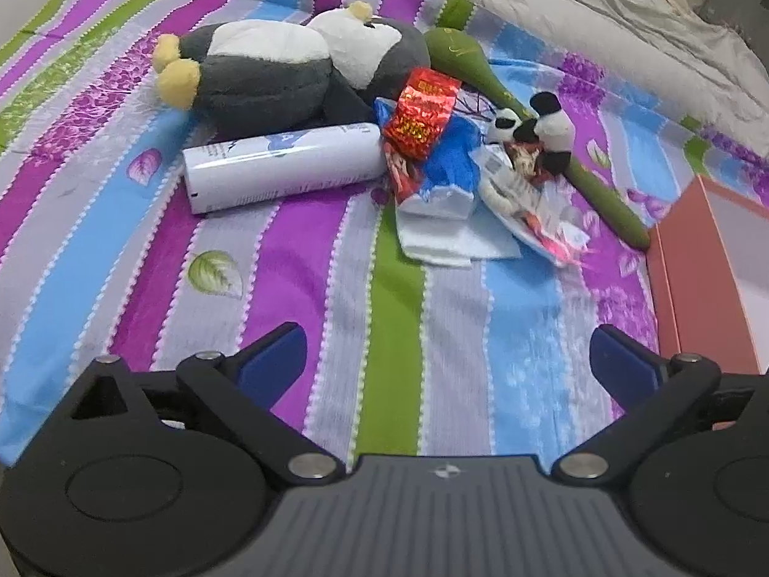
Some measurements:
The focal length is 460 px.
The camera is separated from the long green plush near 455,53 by 64.9 cm.
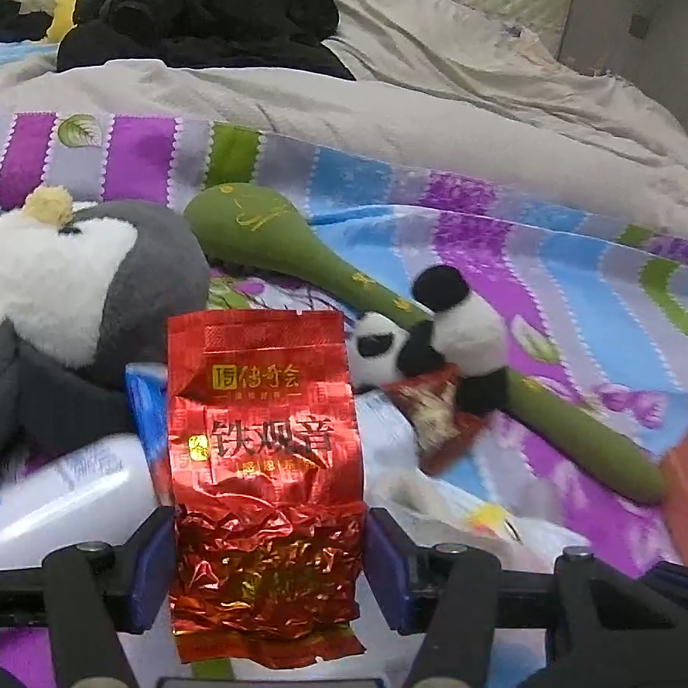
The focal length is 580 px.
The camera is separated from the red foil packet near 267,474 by 15.3 cm.
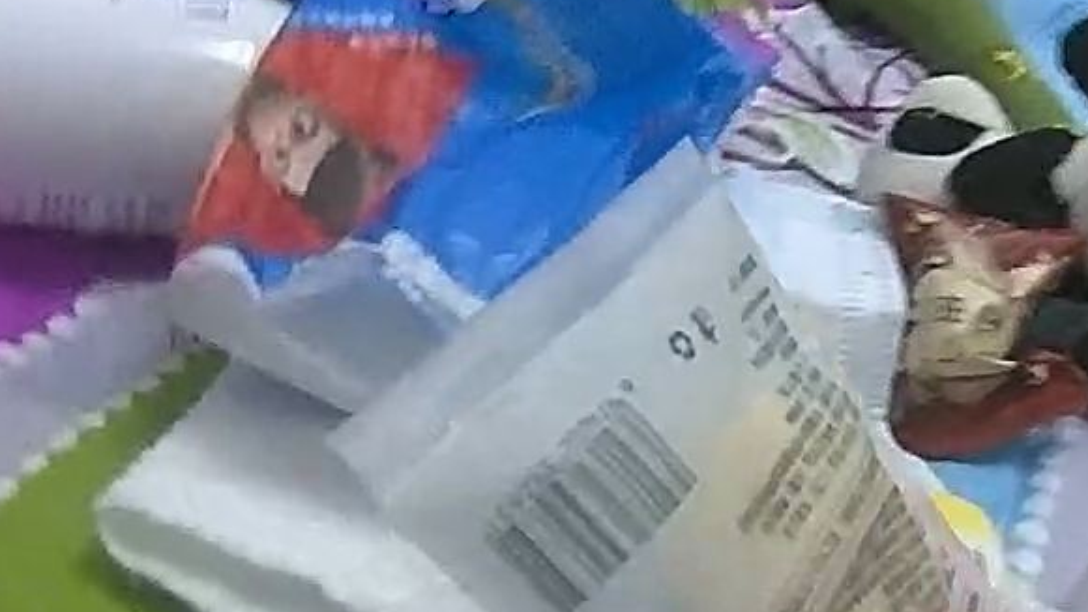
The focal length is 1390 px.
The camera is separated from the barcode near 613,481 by 15.2 cm.
